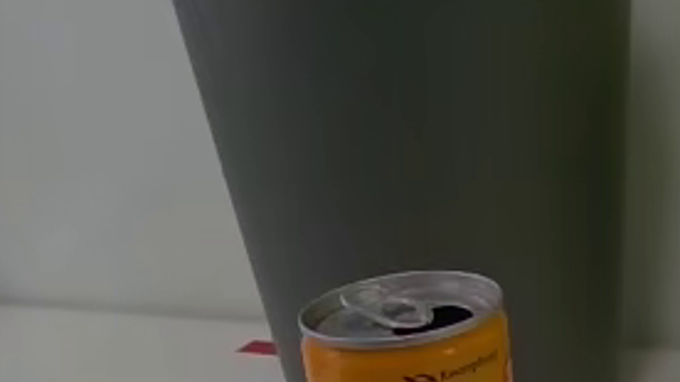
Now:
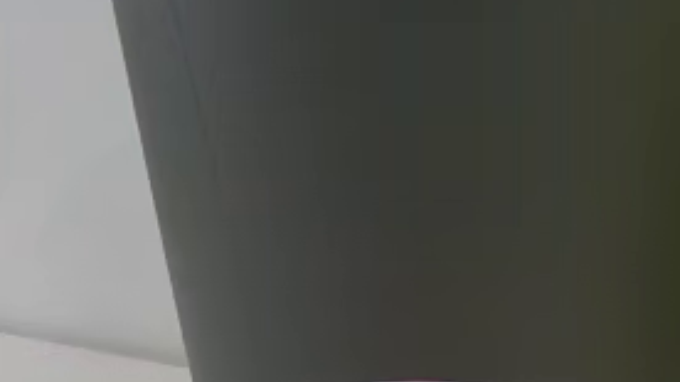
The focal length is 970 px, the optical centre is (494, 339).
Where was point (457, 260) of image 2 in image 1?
[434, 213]
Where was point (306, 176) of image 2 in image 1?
[334, 170]
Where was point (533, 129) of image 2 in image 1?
[472, 127]
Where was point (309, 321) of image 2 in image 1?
[344, 263]
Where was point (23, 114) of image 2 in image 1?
[88, 134]
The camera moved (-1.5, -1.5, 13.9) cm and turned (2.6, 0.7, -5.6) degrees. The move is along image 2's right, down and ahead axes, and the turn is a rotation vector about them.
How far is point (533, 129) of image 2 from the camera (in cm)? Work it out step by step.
Same point in image 1: (472, 127)
Lens distortion: small
With the camera's turn undone = (472, 127) rotated by (-2.6, -0.7, 5.6) degrees = (479, 171)
Shift in x = 479 - 533 = -54 px
Pixels from centre = 479 - 494 = -15 px
Depth = (focal length × move right - pixels from centre × move ahead) / shift = (970 × (-1.5) - (-15) × 13.9) / (-54) = (-1455 - (-208.5)) / (-54) = -1246.5 / (-54) = 23.1 cm
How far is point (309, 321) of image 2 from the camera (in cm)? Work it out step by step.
Same point in image 1: (344, 263)
Lens distortion: small
With the camera's turn undone = (344, 263) rotated by (-2.6, -0.7, 5.6) degrees = (338, 292)
Shift in x = 338 - 309 = 29 px
Pixels from centre = 338 - 494 = -156 px
Depth = (focal length × move right - pixels from centre × move ahead) / shift = (970 × (-1.5) - (-156) × 13.9) / 29 = (-1455 - (-2168.4)) / 29 = 713.4 / 29 = 24.6 cm
